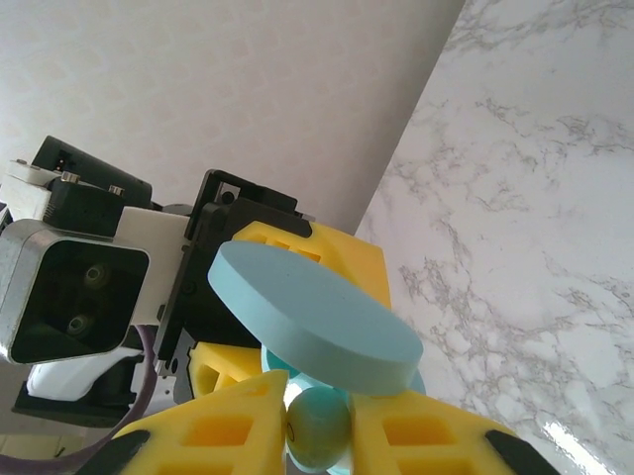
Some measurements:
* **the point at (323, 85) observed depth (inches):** 26.4
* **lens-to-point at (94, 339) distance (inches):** 5.4
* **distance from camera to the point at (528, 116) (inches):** 18.2
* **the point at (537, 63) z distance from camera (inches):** 18.6
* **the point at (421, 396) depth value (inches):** 3.0
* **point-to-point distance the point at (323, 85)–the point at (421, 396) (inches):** 26.2
